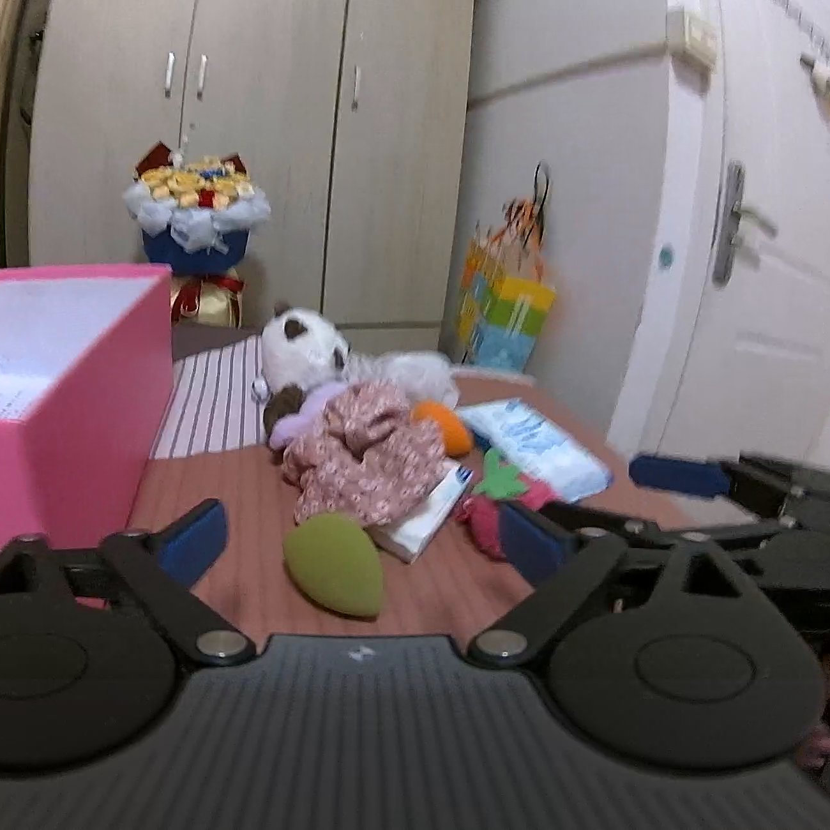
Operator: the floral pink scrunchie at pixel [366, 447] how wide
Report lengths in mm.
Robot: 90 mm.
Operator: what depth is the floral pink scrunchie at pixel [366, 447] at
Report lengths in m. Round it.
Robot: 0.27 m.
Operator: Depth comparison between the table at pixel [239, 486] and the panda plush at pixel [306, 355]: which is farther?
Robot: The panda plush.
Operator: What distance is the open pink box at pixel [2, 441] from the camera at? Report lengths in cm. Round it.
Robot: 12 cm.
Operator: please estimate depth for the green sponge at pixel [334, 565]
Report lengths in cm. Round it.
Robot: 20 cm.
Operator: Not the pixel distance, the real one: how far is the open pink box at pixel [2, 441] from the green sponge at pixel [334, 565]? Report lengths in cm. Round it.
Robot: 14 cm.
